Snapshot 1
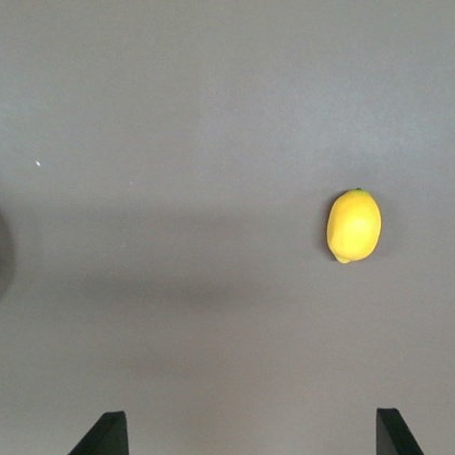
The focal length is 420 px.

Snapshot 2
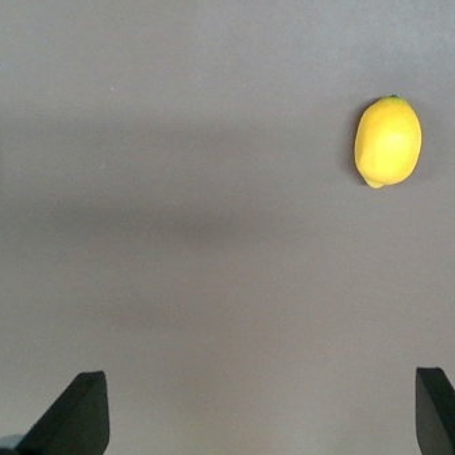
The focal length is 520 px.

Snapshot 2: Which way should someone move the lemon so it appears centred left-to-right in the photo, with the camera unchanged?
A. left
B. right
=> A
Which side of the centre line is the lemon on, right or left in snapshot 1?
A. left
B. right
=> B
